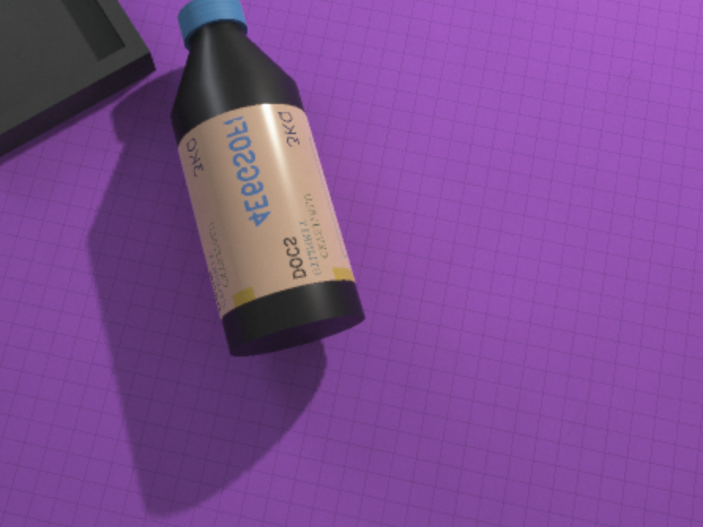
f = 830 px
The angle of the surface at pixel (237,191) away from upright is 71°.
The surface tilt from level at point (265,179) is 5°.
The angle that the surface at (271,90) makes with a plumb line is 58°.
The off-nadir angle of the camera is 14°.
